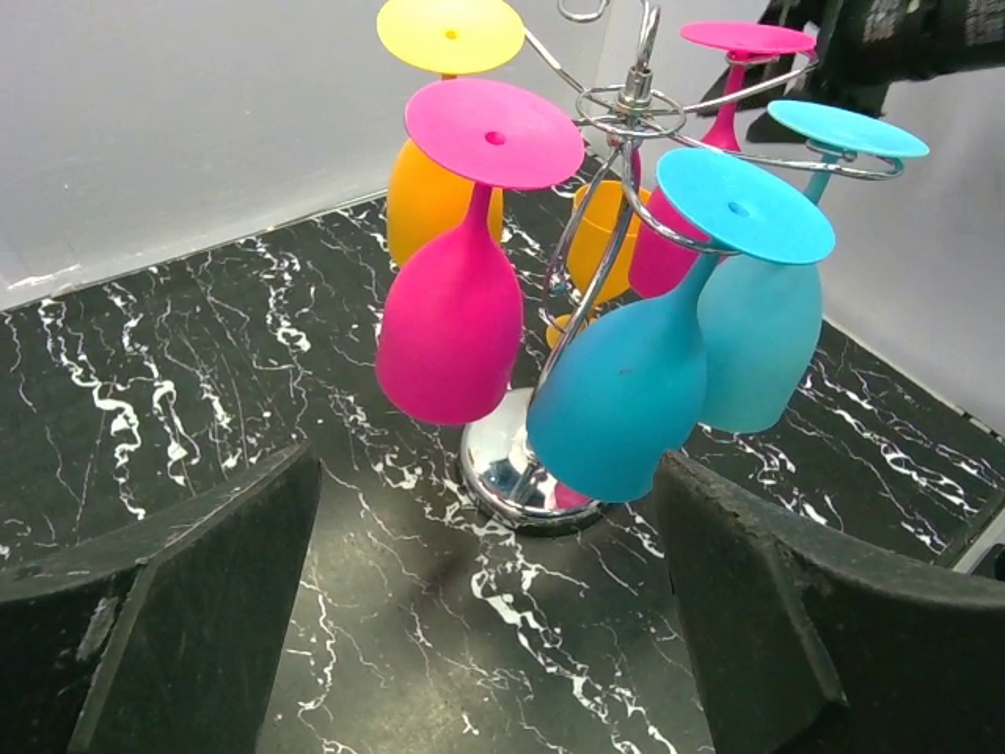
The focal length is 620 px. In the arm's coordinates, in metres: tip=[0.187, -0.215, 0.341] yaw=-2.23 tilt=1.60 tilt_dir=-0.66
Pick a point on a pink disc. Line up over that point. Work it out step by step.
Pink disc: at (482, 129)
Going straight down, the gripper lands at: (428, 749)
Offset right in the picture ≈ -0.002 m
Offset up in the picture ≈ 0.164 m
Picture right, in the arm's axes = (cos(yaw), sin(yaw)) = (cos(-2.23), sin(-2.23)) = (-0.612, -0.790)
Picture up, in the arm's axes = (-sin(yaw), cos(yaw)) = (0.790, -0.612)
Move = offset right · picture right + offset up · picture up = -0.002 · (-0.612, -0.790) + 0.164 · (0.790, -0.612) = (0.131, -0.099) m
New position = tip + move = (0.187, -0.215) + (0.131, -0.099) = (0.318, -0.314) m
Distance to move = √(0.131² + (-0.099)²) = 0.164 m
Lined up to begin with (within 0.02 m)? 0.164 ≥ 0.02, so no
